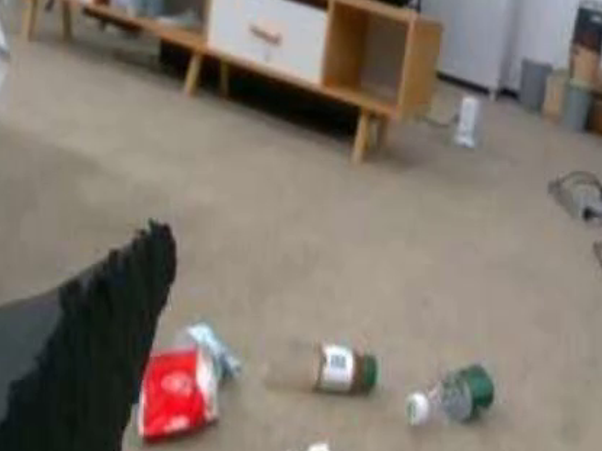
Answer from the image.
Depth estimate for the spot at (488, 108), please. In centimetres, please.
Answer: 427.2 cm
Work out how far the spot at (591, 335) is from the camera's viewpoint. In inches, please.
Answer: 55.9 in
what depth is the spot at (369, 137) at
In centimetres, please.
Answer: 240.2 cm
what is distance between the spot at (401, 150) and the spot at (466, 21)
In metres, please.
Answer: 2.632 m
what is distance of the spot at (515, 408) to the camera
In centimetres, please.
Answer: 109.7 cm
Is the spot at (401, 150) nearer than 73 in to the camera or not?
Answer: Nope
